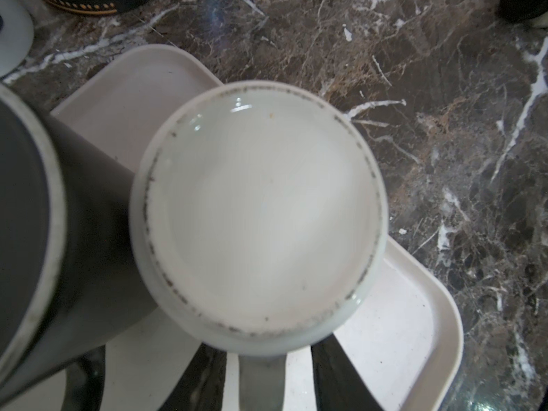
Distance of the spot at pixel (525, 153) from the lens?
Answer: 188 mm
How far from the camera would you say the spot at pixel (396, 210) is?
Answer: 165 mm
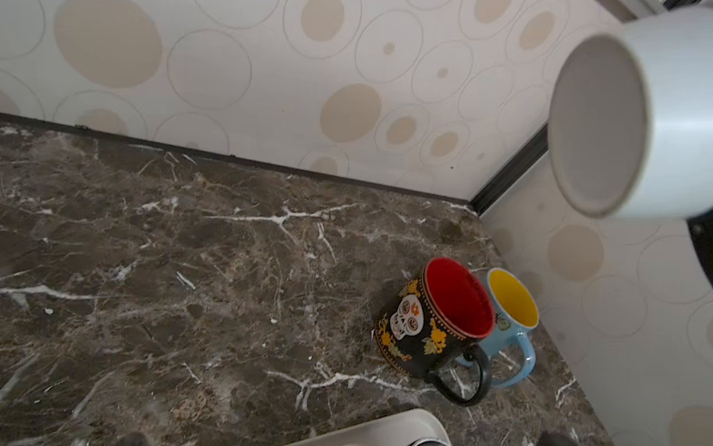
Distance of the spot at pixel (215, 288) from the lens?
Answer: 420 mm
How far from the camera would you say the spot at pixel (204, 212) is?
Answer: 478 mm
